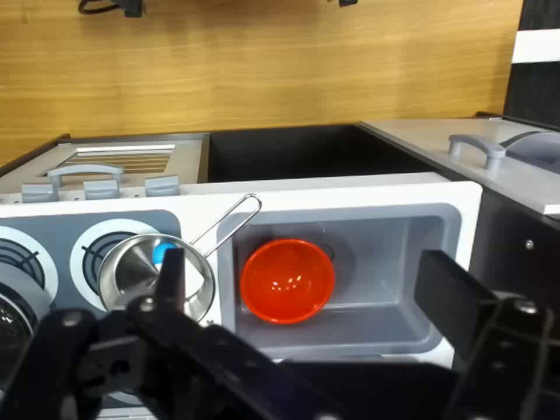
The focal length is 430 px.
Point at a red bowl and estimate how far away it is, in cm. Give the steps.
Pixel: (287, 279)
Endpoints: (240, 281), (334, 281)
Size in pixels = 334 − 240 = 94 px
Physical size ≈ 10.7 cm
Distance = focal length × physical size ÷ size in pixels = 430 × 10.7 ÷ 94 = 48.9 cm
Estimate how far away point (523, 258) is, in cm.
37.1
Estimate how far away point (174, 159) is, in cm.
68.3
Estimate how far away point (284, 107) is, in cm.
90.5
